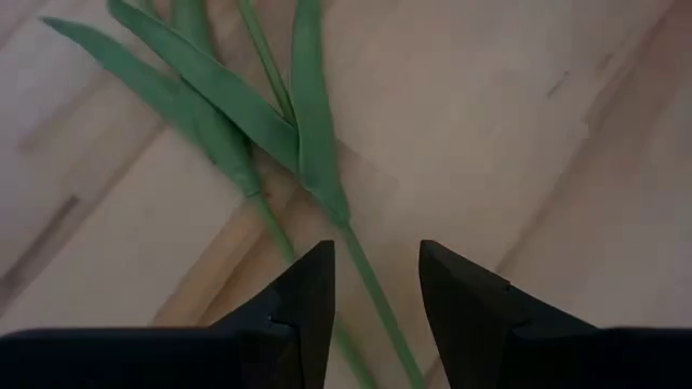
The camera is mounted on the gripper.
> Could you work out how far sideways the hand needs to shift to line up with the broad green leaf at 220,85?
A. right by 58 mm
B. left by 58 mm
B. left by 58 mm
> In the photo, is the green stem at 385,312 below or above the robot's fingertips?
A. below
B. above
A. below
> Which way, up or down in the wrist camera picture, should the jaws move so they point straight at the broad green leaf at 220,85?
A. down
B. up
B. up
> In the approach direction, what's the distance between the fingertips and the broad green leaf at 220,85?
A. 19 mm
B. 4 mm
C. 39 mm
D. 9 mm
C. 39 mm
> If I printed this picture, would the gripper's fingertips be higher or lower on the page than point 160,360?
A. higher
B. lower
A. higher
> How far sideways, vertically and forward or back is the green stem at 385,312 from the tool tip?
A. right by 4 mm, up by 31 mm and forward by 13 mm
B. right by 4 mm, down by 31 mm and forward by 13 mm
B. right by 4 mm, down by 31 mm and forward by 13 mm
